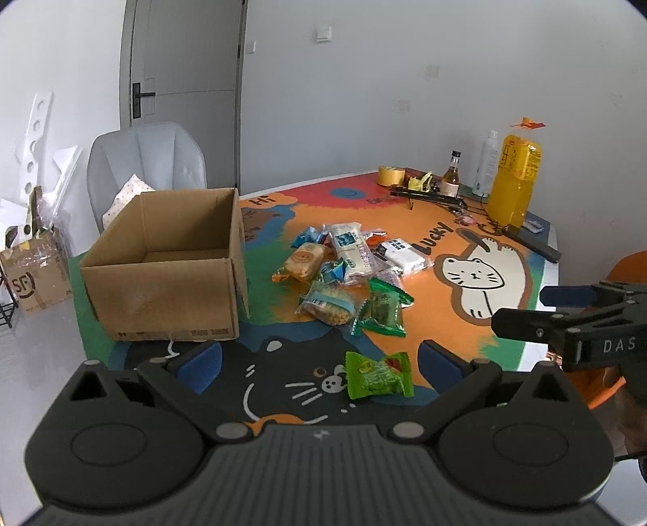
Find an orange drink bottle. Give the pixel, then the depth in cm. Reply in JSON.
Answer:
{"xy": [512, 177], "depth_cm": 61.6}

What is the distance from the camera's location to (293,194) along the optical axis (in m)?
0.716

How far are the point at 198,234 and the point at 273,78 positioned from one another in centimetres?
163.2

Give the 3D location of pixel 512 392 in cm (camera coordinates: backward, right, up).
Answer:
(-7.6, 6.2, -3.9)

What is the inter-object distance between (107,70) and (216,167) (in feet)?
3.696

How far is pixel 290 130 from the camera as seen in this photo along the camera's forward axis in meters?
1.646

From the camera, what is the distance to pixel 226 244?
446 mm

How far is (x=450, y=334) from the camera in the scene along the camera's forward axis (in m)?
0.334

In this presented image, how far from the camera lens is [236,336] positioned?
298 millimetres

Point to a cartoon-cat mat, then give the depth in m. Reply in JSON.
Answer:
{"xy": [478, 319], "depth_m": 0.359}

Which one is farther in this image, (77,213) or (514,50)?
(77,213)

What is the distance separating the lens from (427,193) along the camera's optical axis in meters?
0.775

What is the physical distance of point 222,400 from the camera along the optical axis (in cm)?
23.9

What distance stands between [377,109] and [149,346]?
1.305 metres

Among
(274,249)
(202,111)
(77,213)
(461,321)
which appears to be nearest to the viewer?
(461,321)

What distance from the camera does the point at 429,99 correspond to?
3.323 feet

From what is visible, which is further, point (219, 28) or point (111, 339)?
point (219, 28)

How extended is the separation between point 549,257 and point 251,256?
0.636 m

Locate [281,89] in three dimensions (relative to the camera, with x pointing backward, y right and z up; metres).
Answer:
(-1.576, -0.232, 1.094)
